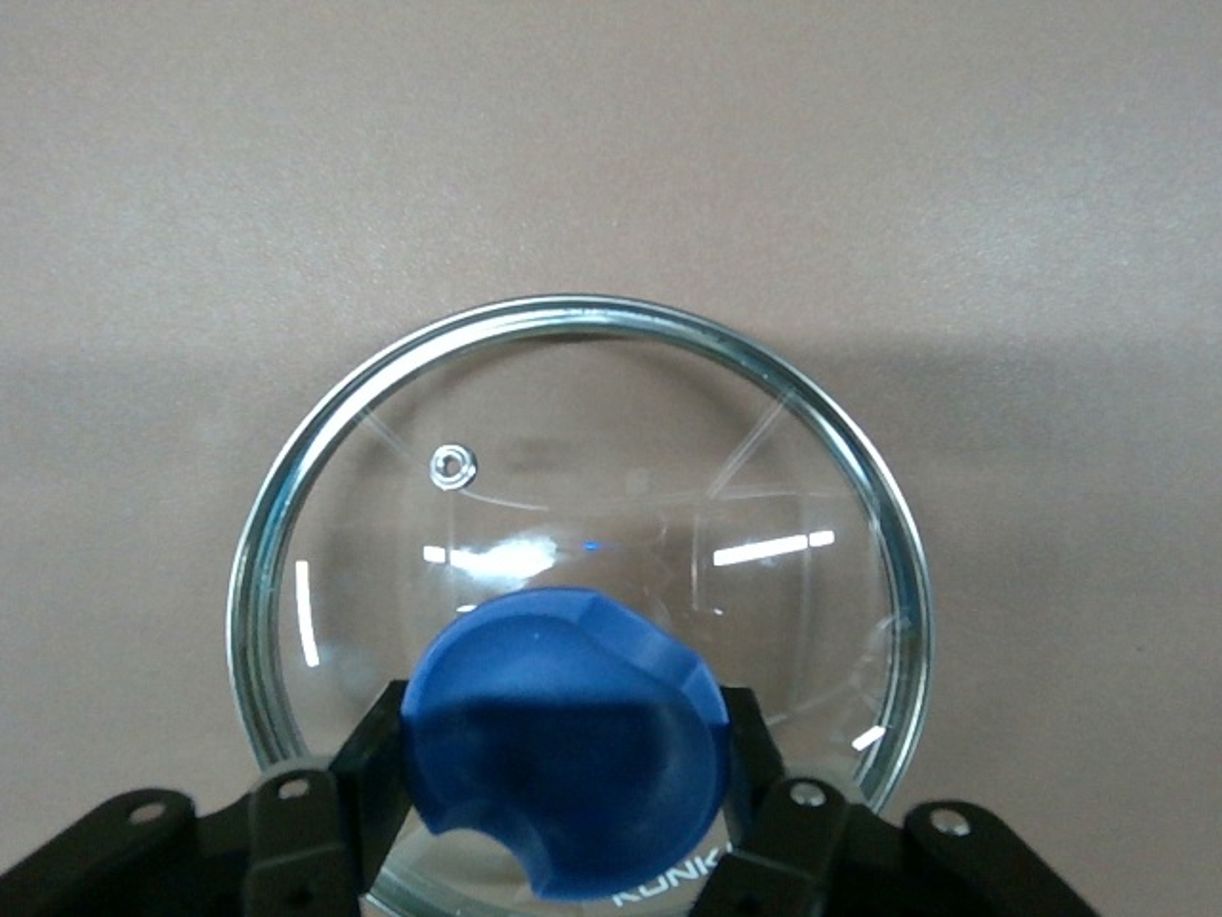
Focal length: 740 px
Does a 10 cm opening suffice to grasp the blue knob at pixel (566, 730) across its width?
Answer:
yes
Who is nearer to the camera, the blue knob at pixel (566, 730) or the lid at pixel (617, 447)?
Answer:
the blue knob
